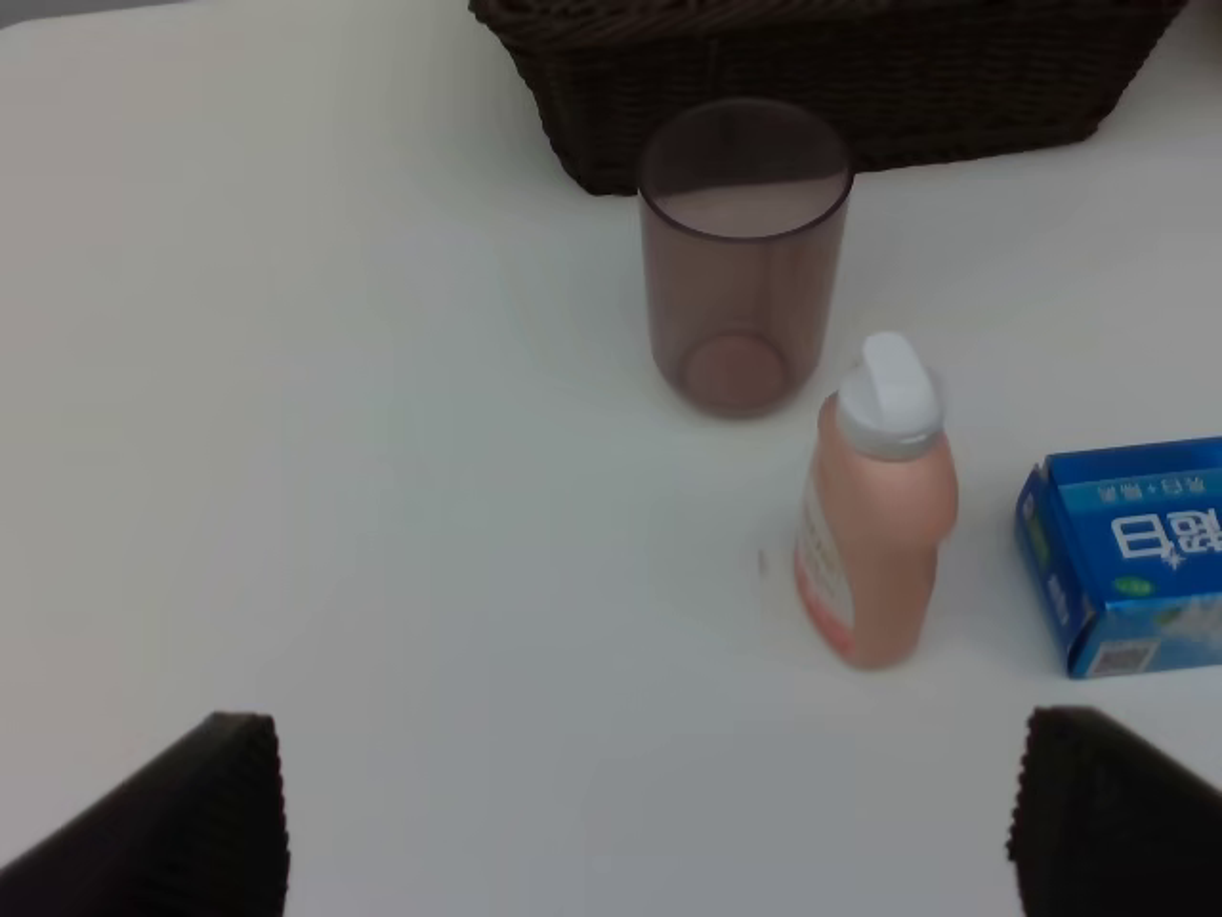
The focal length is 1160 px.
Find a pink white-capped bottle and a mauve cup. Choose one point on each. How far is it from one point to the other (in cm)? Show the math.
Pink white-capped bottle: at (877, 518), depth: about 31.9 cm
Mauve cup: at (743, 251), depth: about 36.3 cm
Gap in the image plane: about 8.7 cm
Depth gap = 36.3 - 31.9 = 4.4 cm
Total distance = sqrt(gap in the image plane^2 + depth gap^2) = sqrt(8.7^2 + 4.4^2) = 9.7 cm
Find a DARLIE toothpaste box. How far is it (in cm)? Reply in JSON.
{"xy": [1137, 554], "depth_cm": 35.2}
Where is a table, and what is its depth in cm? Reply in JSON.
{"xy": [289, 480], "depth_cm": 43.8}
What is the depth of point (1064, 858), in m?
0.108
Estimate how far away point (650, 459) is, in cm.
44.0
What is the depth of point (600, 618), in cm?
40.1
